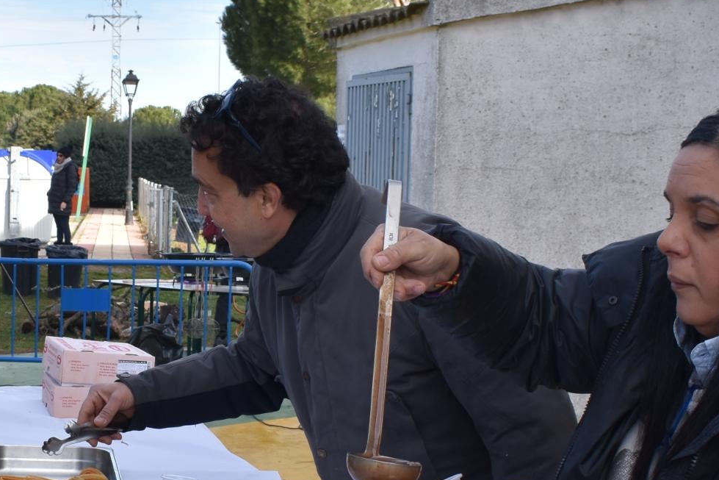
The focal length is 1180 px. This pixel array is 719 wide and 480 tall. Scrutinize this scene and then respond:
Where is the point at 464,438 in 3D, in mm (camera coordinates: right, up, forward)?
(237, -457, 2775)

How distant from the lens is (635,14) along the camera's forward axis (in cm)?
892

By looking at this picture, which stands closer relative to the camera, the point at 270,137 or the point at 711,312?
the point at 711,312

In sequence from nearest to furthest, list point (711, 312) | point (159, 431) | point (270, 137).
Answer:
point (711, 312)
point (270, 137)
point (159, 431)

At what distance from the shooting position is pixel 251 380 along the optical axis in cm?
331

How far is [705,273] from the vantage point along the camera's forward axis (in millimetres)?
1861

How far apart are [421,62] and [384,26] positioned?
103 cm

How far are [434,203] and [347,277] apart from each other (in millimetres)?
6635

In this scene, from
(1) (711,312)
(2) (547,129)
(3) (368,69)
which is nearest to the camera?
(1) (711,312)

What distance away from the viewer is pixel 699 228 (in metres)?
1.87

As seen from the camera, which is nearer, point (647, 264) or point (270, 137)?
point (647, 264)

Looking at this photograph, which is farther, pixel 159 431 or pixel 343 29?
pixel 343 29

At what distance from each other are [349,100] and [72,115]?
52.1 m

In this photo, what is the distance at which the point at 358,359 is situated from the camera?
9.25 ft

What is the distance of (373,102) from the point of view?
1089 centimetres

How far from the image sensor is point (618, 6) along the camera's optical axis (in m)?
8.94

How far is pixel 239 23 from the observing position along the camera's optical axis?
135 ft

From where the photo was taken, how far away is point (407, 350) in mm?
2712

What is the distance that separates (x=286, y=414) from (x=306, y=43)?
27810 millimetres

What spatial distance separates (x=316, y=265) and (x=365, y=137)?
8.42 metres

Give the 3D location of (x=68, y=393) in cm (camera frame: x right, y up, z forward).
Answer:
(-103, -54, 411)

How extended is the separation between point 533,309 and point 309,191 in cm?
76

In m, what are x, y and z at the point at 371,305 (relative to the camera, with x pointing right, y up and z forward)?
(0.02, -0.16, 2.84)
